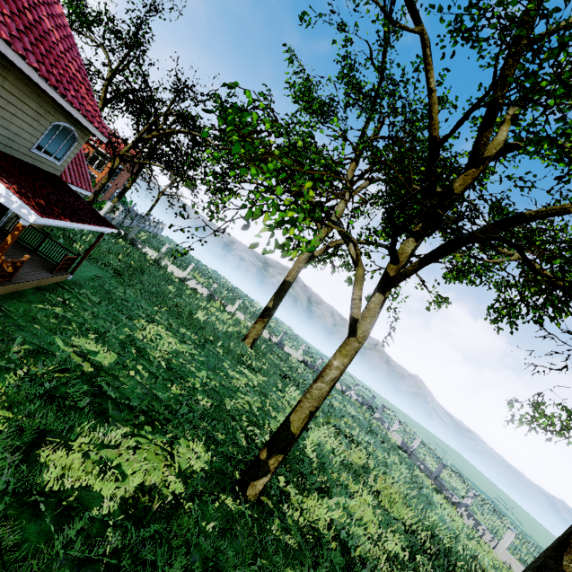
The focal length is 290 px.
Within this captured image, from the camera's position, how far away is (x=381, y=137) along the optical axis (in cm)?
2378

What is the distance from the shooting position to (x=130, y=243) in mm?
28233

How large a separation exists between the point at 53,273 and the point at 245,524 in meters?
11.8

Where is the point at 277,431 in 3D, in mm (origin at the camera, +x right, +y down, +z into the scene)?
(-258, 4657, 9197)

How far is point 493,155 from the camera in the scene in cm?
931

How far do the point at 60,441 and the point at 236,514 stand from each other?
4.85m

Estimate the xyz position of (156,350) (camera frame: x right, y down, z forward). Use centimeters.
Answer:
(-586, 293, 1301)

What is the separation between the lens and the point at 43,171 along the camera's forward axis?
38.6ft

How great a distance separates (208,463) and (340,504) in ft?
21.8

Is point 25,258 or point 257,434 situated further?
point 257,434

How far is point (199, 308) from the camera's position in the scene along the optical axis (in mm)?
23440

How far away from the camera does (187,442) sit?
29.8 ft

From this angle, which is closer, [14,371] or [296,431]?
[14,371]

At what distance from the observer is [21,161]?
411 inches

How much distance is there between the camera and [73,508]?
5356mm

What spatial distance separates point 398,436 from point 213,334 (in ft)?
80.0

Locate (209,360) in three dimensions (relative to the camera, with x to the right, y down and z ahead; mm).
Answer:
(-4357, 4251, 16394)

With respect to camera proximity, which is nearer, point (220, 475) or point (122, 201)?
point (220, 475)

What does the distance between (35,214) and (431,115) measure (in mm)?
12504

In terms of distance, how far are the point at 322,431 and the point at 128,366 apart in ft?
38.8

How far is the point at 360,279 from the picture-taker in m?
10.2

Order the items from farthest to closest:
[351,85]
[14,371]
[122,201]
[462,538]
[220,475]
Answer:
[122,201]
[351,85]
[462,538]
[220,475]
[14,371]

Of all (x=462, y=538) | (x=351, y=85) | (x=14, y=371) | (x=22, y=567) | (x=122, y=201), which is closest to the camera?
(x=22, y=567)
